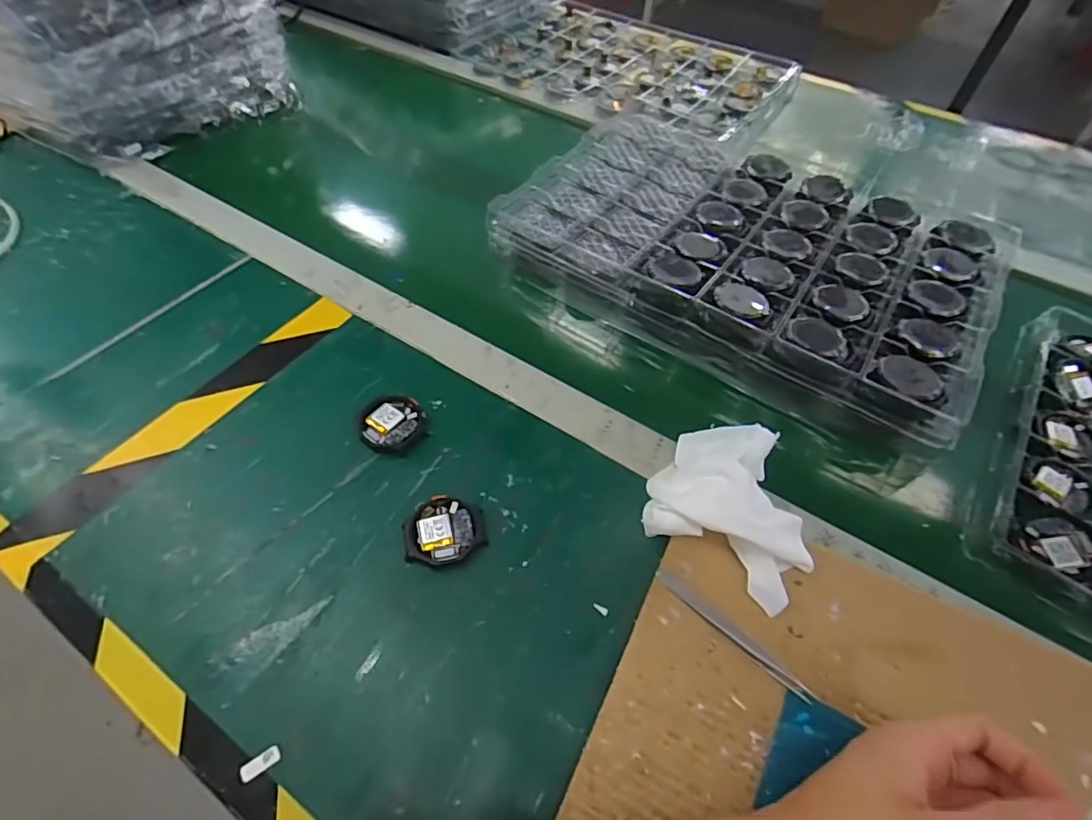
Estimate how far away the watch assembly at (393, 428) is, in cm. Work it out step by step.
Edges: (360, 424), (427, 424)
Real size parallel to the image plane ≈ 5.2 cm
Size in pixels = 427 - 360 = 67 px
Focal length ≈ 550 px
Distance from the camera = focal length * real size / size in pixels = 550 * 5.2 / 67 = 42.7 cm
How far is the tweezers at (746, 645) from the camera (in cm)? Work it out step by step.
Edges: (657, 570), (817, 703)
Real size parallel to the image plane ≈ 12.5 cm
Size in pixels = sqrt((817 - 657)^2 + (703 - 570)^2) = 208 px
Distance from the camera = focal length * real size / size in pixels = 550 * 12.5 / 208 = 33.1 cm
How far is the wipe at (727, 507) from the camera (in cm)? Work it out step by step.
Edges: (658, 471), (810, 572)
Real size parallel to the image plane ≈ 11.9 cm
Size in pixels = sqrt((810 - 658)^2 + (572 - 471)^2) = 182 px
Distance from the camera = focal length * real size / size in pixels = 550 * 11.9 / 182 = 36.0 cm
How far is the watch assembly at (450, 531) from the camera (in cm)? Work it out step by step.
Edges: (403, 531), (485, 531)
Real size parallel to the image plane ≈ 5.7 cm
Size in pixels = 485 - 403 = 82 px
Distance from the camera = focal length * real size / size in pixels = 550 * 5.7 / 82 = 38.2 cm
